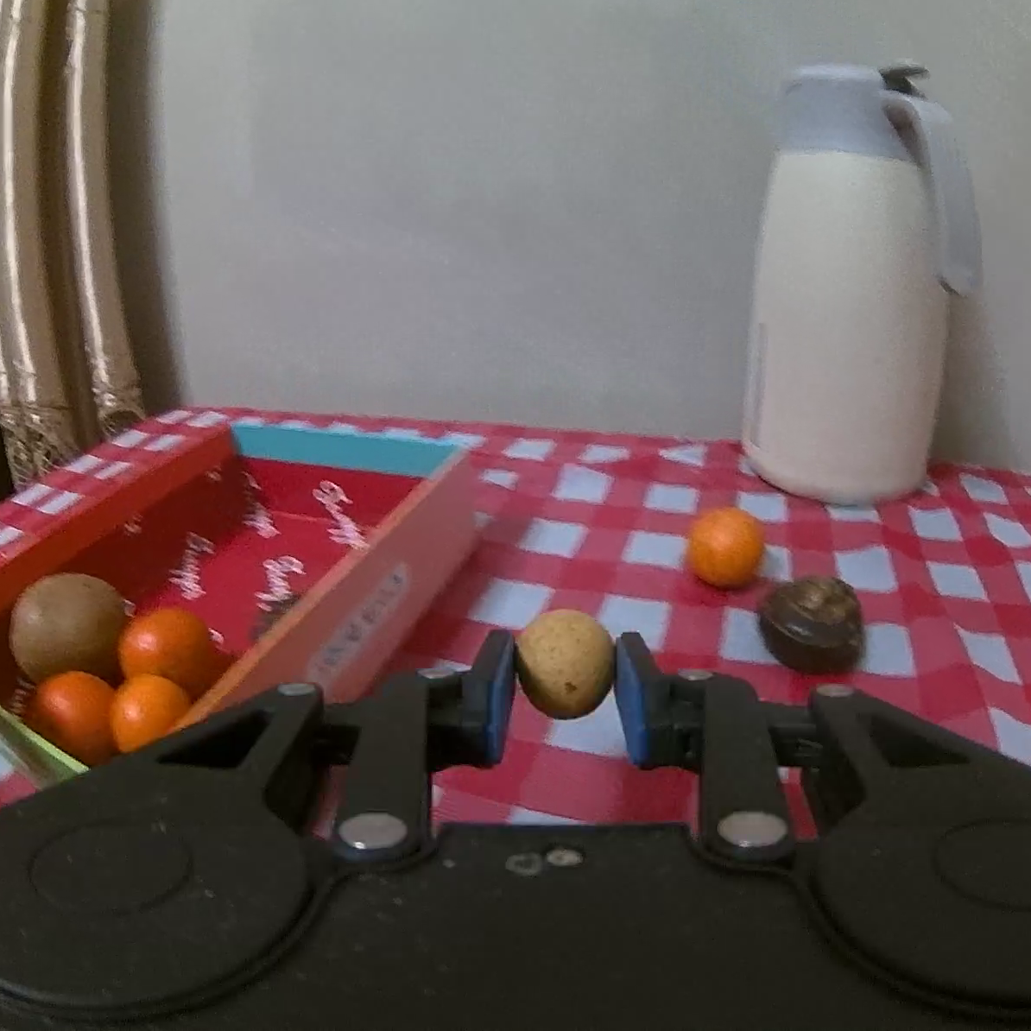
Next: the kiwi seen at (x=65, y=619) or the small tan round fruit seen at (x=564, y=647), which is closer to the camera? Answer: the small tan round fruit
